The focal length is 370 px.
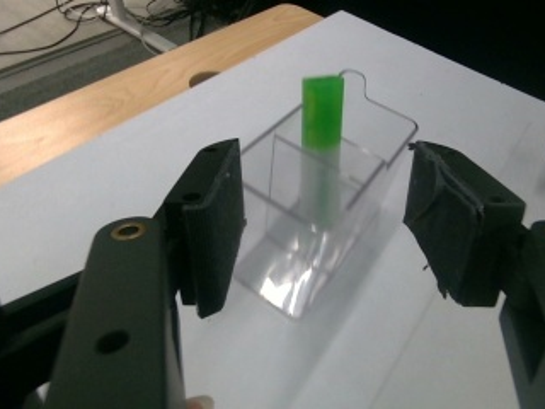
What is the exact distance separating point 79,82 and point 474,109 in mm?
1438

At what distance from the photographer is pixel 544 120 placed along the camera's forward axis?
16.08 inches

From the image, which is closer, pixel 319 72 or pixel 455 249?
pixel 455 249

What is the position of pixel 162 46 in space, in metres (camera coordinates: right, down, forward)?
(-0.448, -0.648, 1.555)

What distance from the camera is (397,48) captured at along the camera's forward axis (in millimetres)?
487

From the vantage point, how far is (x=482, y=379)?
220 millimetres

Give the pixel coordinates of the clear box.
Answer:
[315,230]

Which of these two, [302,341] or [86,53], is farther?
[86,53]

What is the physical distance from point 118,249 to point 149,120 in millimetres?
310

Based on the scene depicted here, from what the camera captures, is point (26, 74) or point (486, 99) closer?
point (486, 99)

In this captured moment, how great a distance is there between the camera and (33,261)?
0.846 feet

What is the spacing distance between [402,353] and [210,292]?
7.26 inches

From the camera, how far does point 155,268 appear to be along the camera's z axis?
6.8 cm

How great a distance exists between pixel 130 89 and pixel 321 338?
0.34 m

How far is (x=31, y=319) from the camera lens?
7.5 cm

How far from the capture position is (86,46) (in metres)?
1.59

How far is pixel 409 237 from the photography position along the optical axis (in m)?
0.29

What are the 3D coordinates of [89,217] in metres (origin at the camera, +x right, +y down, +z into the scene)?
(-0.135, 0.009, 0.284)
